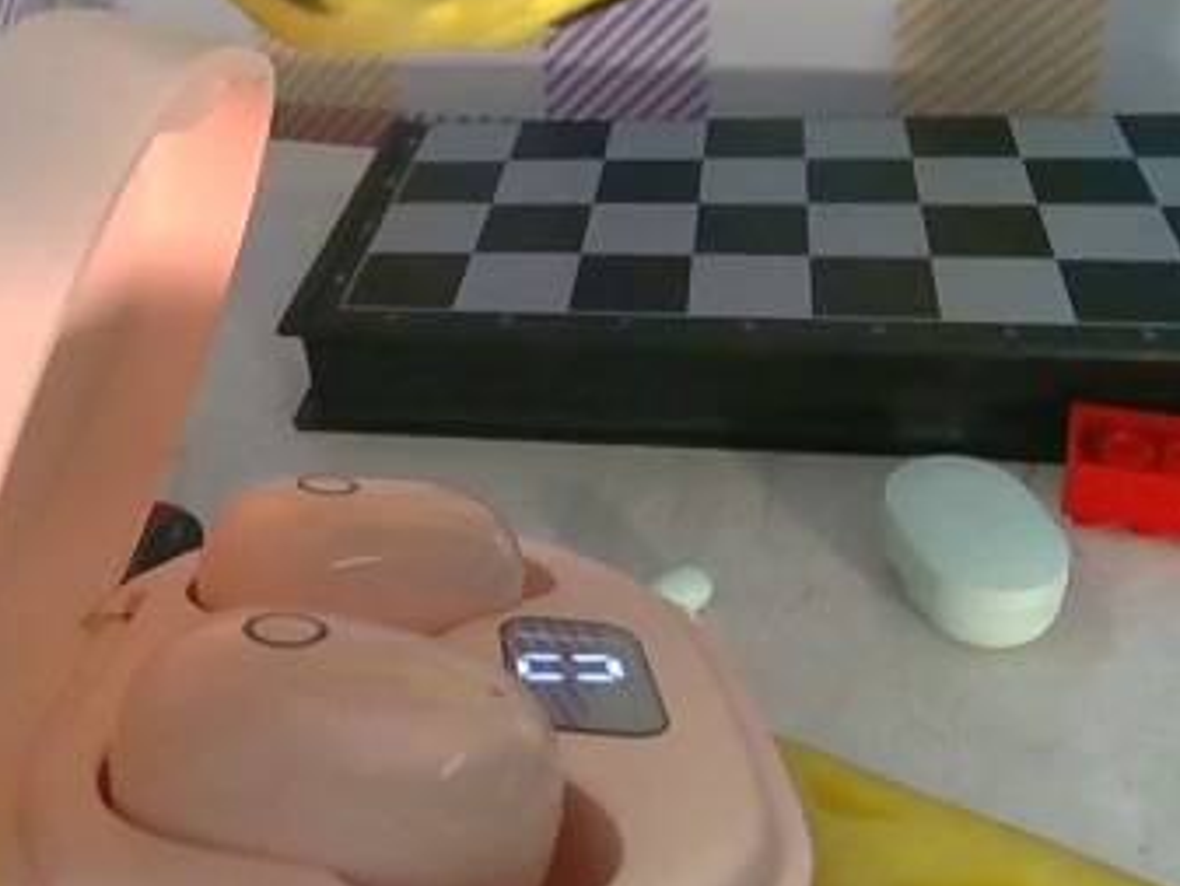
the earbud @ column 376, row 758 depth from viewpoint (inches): 2.3
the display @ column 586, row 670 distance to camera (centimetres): 7.7
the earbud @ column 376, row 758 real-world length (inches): 0.8
